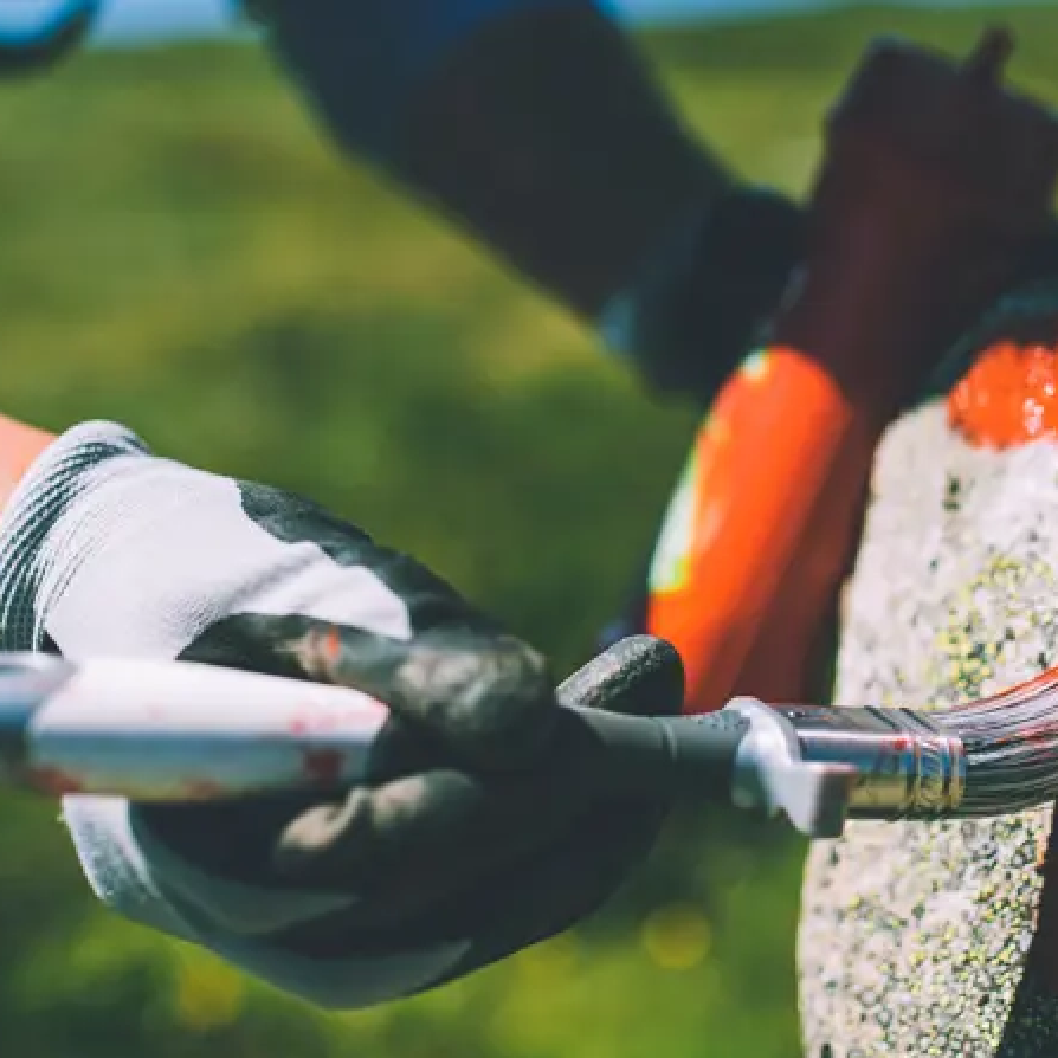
Q: What's the actual width across the dark glove at <342, 628>?
A: roughly 0.080m
Q: Which one's further back, the paintbrush or the orange paint container?
A: The orange paint container is further.
Q: Where along the depth axis is the dark glove at <342, 628>, counting from the camera?
A: I'd estimate 0.460m.
